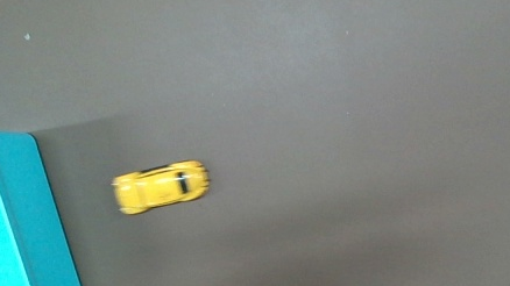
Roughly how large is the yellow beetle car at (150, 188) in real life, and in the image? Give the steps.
Real span ≈ 11.3 cm
Endpoints: (115, 197), (207, 176)
Apparent span = √((207 − 115)² + (197 − 176)²) = 94 px
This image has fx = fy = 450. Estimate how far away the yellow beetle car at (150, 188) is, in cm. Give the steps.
Depth = focal length × real span / apparent span = 450 × 11.3 / 94 = 54.1 cm
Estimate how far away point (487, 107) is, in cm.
53.7
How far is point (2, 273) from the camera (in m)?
0.56
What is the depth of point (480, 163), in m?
0.55
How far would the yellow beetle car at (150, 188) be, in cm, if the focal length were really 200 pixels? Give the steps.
Depth = focal length × real span / apparent span = 200 × 11.3 / 94 = 24.0 cm
